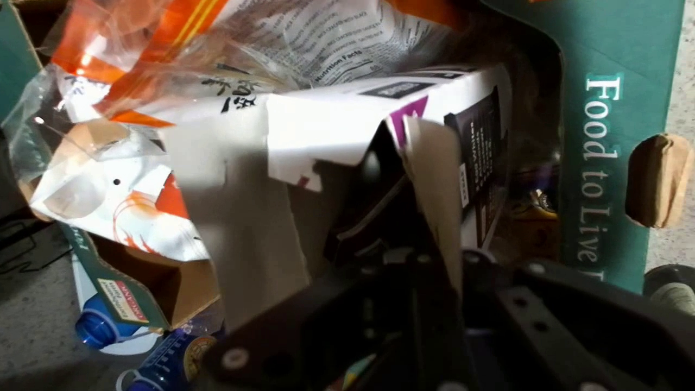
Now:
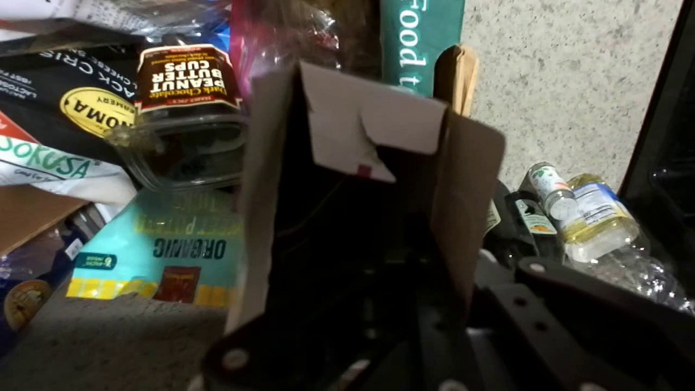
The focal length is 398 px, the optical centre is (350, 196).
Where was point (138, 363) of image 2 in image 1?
out of view
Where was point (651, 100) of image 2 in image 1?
out of view
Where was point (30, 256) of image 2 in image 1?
[208, 314]
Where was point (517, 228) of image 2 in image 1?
out of view
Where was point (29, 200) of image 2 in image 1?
[212, 270]
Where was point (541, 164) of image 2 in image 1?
out of view
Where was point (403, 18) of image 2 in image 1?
[588, 110]
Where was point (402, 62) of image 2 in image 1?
[586, 155]
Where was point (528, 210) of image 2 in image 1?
out of view
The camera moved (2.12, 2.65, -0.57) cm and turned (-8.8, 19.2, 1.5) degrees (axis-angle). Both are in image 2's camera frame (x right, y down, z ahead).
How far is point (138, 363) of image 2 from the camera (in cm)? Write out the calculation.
Same point in image 1: out of view, so can't triangulate
Depth by eye ≈ 59.9 cm
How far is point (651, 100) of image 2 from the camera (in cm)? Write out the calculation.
Same point in image 1: out of view, so can't triangulate
Depth by eye ≈ 60.2 cm
